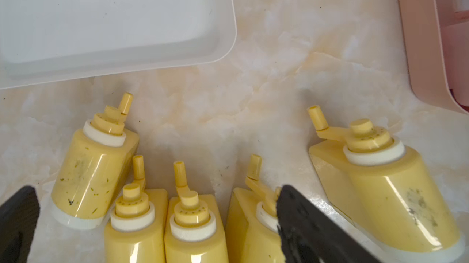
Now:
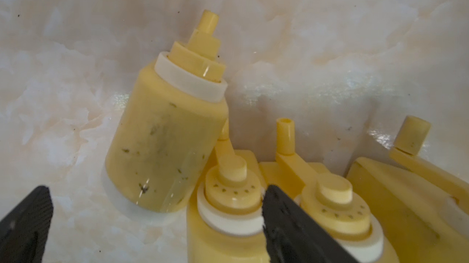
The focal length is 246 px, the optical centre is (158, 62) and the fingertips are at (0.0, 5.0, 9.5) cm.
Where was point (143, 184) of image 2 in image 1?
[70, 199]
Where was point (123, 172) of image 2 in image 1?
[60, 193]
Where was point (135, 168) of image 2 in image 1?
[66, 189]
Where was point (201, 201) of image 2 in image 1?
[112, 215]
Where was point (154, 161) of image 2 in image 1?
[76, 183]
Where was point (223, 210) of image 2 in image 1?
[123, 217]
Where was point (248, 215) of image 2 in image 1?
[138, 217]
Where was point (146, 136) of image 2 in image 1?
[73, 168]
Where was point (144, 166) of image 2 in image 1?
[71, 187]
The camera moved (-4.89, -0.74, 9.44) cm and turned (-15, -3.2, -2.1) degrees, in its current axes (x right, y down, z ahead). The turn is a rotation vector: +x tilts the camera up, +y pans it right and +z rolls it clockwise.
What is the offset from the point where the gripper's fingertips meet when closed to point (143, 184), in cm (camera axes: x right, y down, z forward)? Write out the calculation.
Same point in image 1: (70, 199)
Lens distortion: small, but non-square pixels can throw off triangulation
Depth: about 10.4 cm
Right of the camera: about -0.6 cm
Down from the camera: about 4.9 cm
Offset = (right, down, depth) - fingertips = (-0.6, 4.9, 10.4) - (0.0, 5.0, 9.5) = (-0.6, -0.1, 0.9) cm
If I closed now, would that point be between the fingertips? maybe
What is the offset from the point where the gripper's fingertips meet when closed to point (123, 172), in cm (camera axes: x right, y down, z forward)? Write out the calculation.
Same point in image 1: (60, 193)
Lens distortion: small, but non-square pixels can throw off triangulation
Depth: about 10.7 cm
Right of the camera: about -1.5 cm
Down from the camera: about 4.5 cm
Offset = (right, down, depth) - fingertips = (-1.5, 4.5, 10.7) - (0.0, 5.0, 9.5) = (-1.5, -0.5, 1.2) cm
If I closed now, would that point be between the fingertips? maybe
